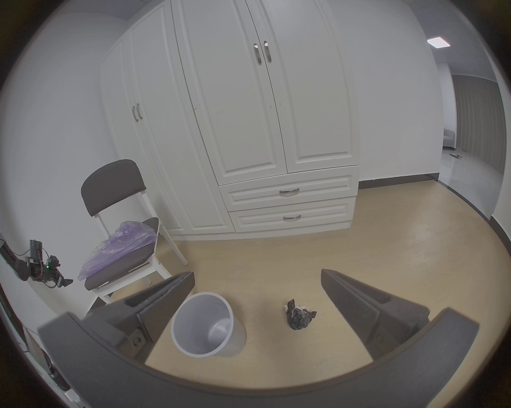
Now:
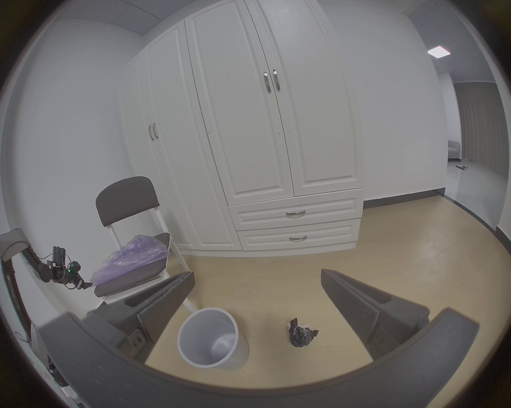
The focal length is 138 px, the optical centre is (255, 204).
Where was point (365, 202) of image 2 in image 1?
[360, 183]
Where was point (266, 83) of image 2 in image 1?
[256, 55]
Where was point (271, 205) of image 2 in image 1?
[263, 183]
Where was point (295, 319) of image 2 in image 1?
[292, 301]
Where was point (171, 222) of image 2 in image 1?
[160, 207]
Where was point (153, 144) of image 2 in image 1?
[138, 126]
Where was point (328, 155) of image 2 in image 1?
[322, 130]
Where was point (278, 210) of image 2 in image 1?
[271, 188]
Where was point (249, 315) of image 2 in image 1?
[245, 298]
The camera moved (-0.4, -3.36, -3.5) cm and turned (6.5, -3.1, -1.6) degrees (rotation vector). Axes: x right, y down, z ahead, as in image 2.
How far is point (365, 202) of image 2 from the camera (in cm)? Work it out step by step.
In image 1: (360, 183)
Lens distortion: too large to triangulate
Depth: about 117.3 cm
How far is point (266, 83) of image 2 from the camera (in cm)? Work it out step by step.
In image 1: (256, 55)
Lens distortion: too large to triangulate
Depth: about 53.0 cm
